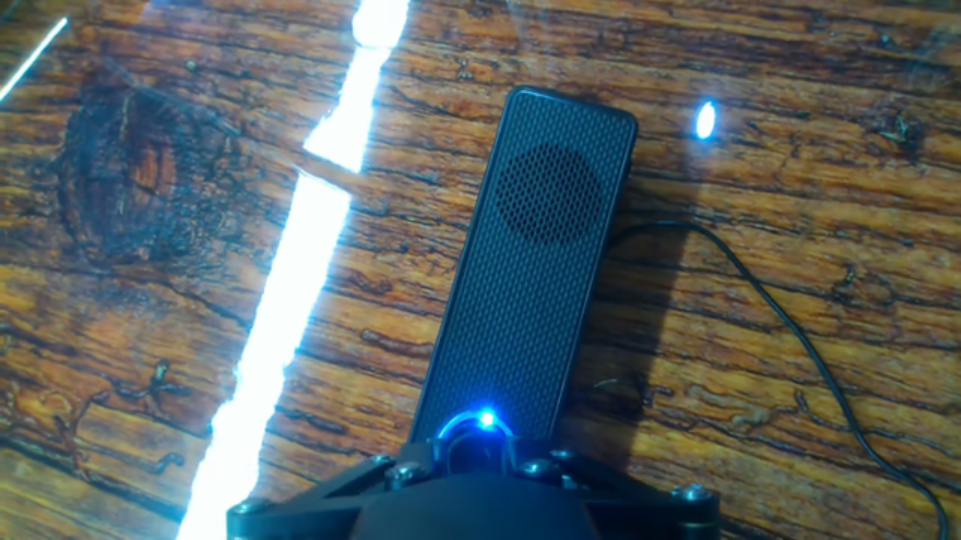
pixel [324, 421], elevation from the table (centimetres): 0.0
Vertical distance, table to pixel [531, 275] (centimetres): 6.0
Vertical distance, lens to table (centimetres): 34.1
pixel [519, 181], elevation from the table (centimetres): 6.1
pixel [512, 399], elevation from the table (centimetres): 5.8
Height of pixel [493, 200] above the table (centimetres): 6.2
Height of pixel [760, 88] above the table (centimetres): 0.0
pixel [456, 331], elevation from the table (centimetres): 6.2
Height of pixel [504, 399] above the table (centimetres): 5.8
